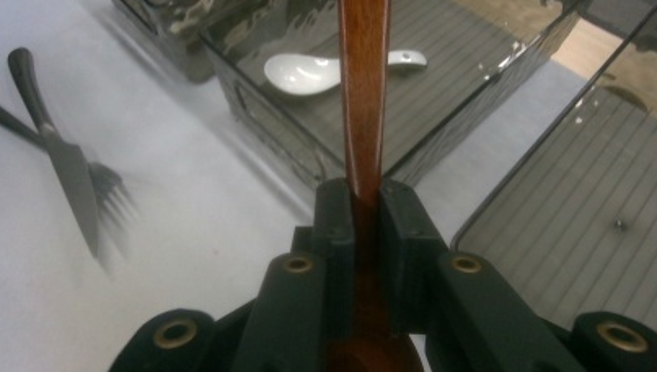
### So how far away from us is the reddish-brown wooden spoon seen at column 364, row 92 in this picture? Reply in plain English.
From the viewpoint of this photo, the reddish-brown wooden spoon seen at column 364, row 92 is 9.0 centimetres away.

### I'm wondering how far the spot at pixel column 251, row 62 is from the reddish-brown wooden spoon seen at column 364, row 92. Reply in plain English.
From the reddish-brown wooden spoon seen at column 364, row 92 to the spot at pixel column 251, row 62 it is 20.5 centimetres.

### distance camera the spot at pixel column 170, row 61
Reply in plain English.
The spot at pixel column 170, row 61 lies at roughly 30.0 centimetres from the camera.

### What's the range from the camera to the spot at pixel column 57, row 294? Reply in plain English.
The range from the camera to the spot at pixel column 57, row 294 is 22.3 centimetres.

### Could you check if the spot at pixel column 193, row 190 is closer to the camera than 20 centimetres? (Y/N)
N

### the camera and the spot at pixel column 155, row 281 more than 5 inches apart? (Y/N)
Y

